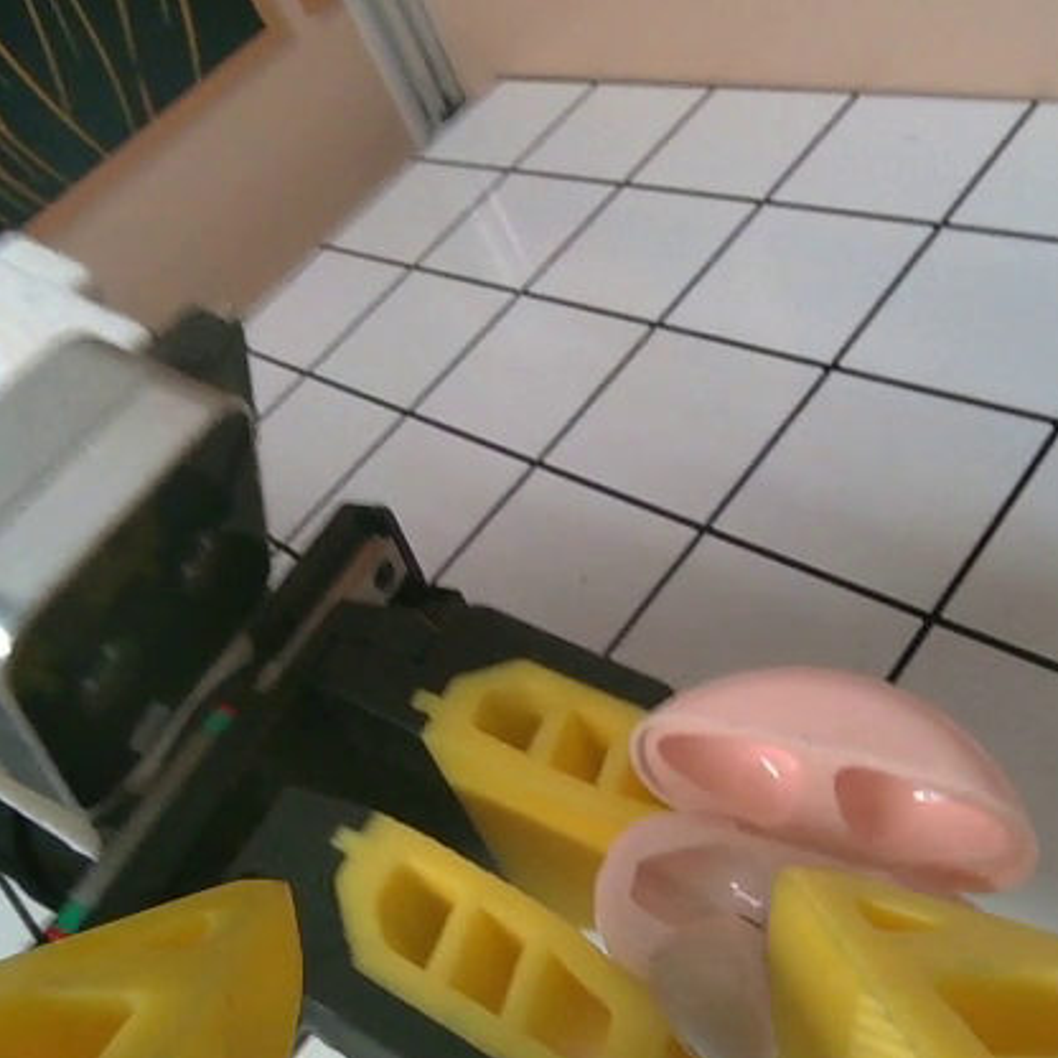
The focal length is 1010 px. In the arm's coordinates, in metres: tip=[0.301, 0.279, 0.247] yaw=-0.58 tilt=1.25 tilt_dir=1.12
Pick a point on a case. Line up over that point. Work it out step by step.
Case: at (698, 904)
Going straight down, the gripper lands at: (629, 1039)
Error right in the picture ≈ 0.010 m
Error up in the picture ≈ 0.014 m
Picture right, in the arm's axes = (cos(yaw), sin(yaw)) = (cos(-0.58), sin(-0.58)) = (0.836, -0.548)
Picture up, in the arm's axes = (-sin(yaw), cos(yaw)) = (0.548, 0.836)
Move = error right × picture right + error up × picture up = 0.010 × (0.836, -0.548) + 0.014 × (0.548, 0.836) = (0.016, 0.006) m
New position = tip + move = (0.301, 0.279) + (0.016, 0.006) = (0.317, 0.285) m
Length of the move = √(0.016² + 0.006²) = 0.017 m
Lined up to begin with (within 0.02 m)? 0.017 < 0.02, so yes
